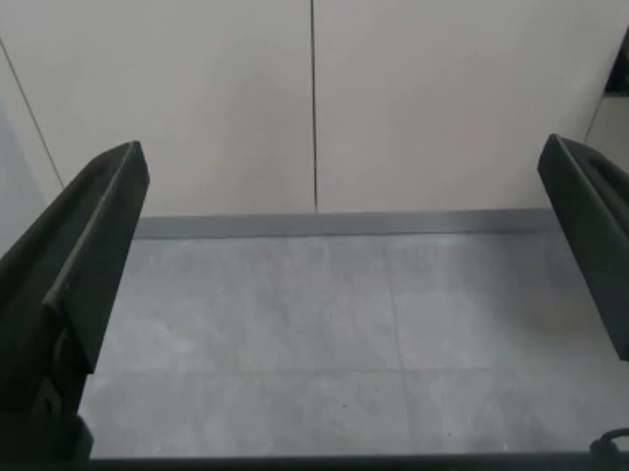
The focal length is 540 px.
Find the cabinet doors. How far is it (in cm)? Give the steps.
Pixel: (302, 27)
Endpoints: (6, 47), (311, 43)
Apparent size = √((311 - 6)² + (47 - 43)²) = 305 px
True size ≈ 39.2 cm
Distance from the camera = focal length × true size / apparent size = 540 × 39.2 / 305 = 69.4 cm
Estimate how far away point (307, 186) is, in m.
0.872
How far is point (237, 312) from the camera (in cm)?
90.3
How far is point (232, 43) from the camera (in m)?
0.692
